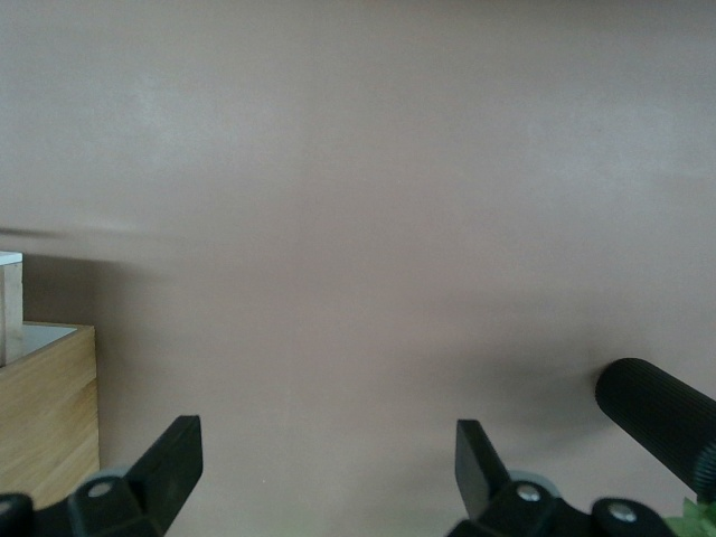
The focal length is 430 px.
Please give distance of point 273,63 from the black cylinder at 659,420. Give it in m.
0.606 m
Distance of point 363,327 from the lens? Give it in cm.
58.2 cm
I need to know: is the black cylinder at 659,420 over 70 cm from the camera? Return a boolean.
false
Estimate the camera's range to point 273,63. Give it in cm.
51.7 cm
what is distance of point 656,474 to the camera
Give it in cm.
63.3 cm
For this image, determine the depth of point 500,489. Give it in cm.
11.0 cm
